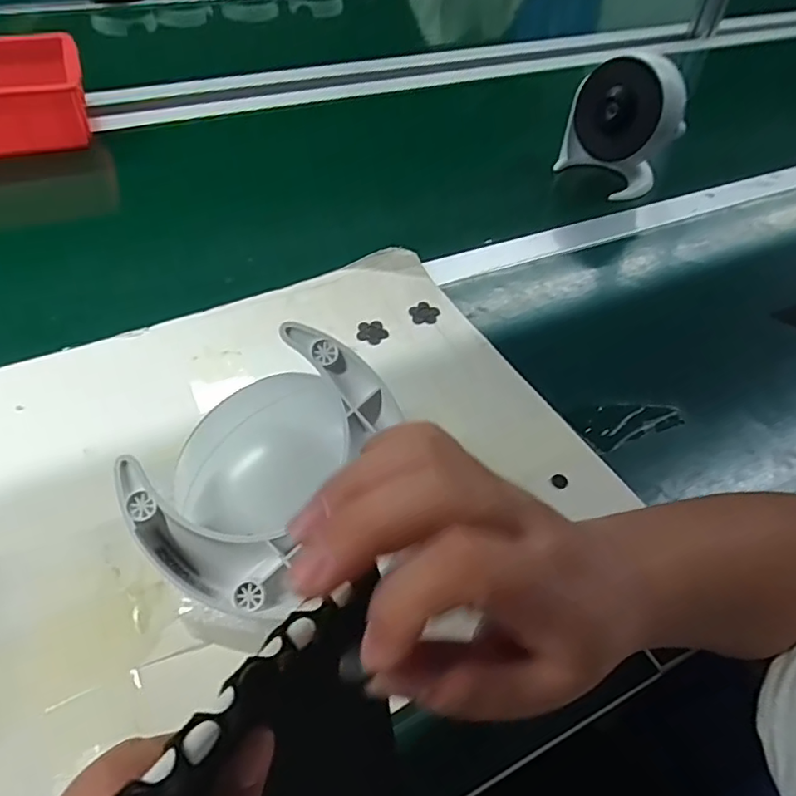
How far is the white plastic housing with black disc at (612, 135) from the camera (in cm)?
66.7
